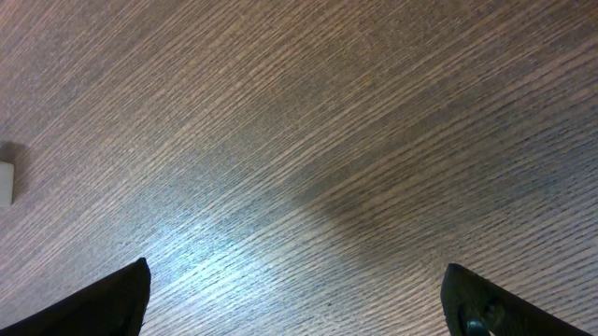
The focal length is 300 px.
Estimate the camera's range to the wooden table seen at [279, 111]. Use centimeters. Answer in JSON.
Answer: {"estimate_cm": 14.8}
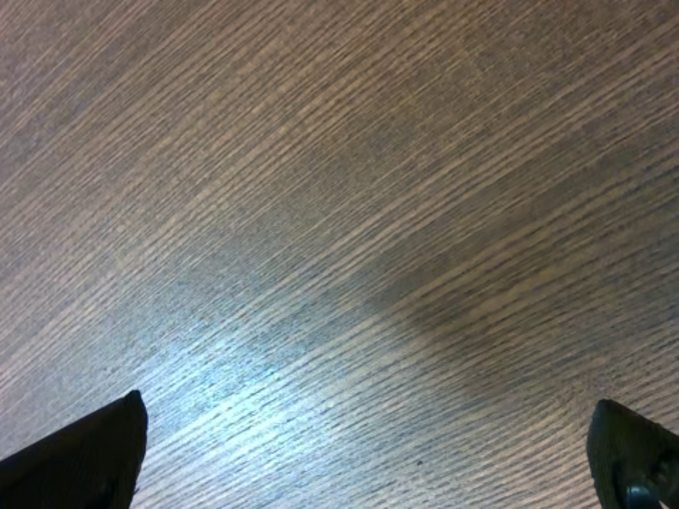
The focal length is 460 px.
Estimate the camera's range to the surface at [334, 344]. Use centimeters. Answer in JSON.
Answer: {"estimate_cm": 15.4}
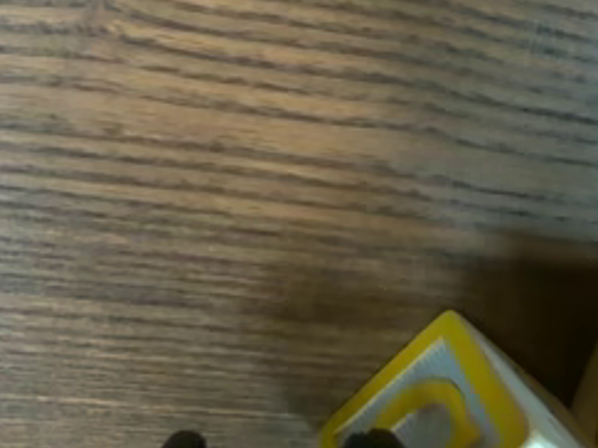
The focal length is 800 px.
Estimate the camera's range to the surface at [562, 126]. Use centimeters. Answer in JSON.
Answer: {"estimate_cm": 11.1}
